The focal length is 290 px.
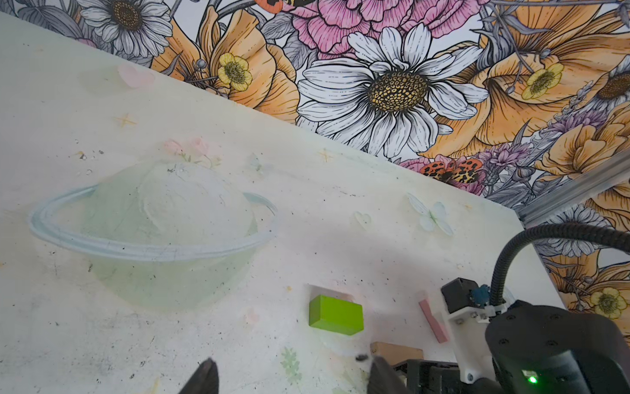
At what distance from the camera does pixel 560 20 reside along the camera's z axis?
481mm

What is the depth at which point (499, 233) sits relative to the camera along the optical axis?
70.5cm

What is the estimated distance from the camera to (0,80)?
0.332 meters

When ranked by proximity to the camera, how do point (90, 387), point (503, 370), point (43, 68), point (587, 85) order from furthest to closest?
point (587, 85) → point (43, 68) → point (90, 387) → point (503, 370)

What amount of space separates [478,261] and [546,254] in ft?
1.136

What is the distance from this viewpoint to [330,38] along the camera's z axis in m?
0.469

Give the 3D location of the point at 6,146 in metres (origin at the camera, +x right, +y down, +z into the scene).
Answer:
(-0.336, -0.051, 0.295)

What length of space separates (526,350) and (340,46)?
1.433 feet

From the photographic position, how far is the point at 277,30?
45.4 cm

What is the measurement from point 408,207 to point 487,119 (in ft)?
0.742

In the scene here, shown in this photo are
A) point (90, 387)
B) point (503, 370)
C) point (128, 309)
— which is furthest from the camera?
point (128, 309)

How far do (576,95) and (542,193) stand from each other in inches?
11.69

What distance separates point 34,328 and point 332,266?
1.068ft

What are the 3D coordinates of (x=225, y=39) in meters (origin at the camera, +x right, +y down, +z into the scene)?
(-0.143, -0.229, 0.457)

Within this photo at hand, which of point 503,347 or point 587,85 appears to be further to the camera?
point 587,85

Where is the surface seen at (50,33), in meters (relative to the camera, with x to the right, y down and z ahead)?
(-0.387, -0.222, 0.407)

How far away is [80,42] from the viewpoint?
1.387ft

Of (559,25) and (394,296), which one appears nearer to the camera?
(394,296)

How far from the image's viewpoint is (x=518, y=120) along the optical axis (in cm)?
61.6

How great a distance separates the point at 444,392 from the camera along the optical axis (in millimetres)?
265

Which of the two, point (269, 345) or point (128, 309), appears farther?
point (269, 345)

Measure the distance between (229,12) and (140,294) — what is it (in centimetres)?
38.0

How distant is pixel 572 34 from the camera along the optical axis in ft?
1.632
